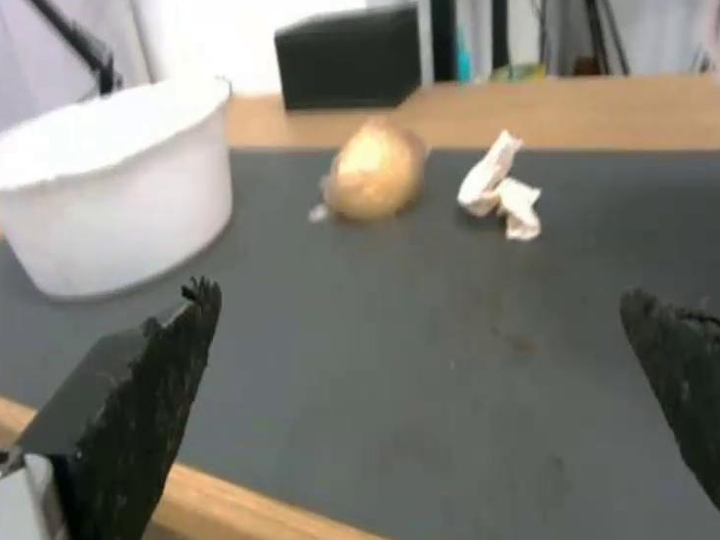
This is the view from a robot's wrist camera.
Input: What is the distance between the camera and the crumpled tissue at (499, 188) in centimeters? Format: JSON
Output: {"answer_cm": 38.9}
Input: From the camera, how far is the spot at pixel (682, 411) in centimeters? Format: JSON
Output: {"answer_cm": 9.5}
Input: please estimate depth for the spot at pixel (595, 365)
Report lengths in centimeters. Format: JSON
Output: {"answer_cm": 25.5}
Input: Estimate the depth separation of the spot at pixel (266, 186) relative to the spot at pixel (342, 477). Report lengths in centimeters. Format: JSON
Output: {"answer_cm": 31.1}
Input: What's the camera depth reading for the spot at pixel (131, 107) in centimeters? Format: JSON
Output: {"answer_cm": 54.5}
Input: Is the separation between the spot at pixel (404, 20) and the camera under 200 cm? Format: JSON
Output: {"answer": true}
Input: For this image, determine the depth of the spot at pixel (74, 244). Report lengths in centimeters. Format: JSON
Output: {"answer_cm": 38.4}
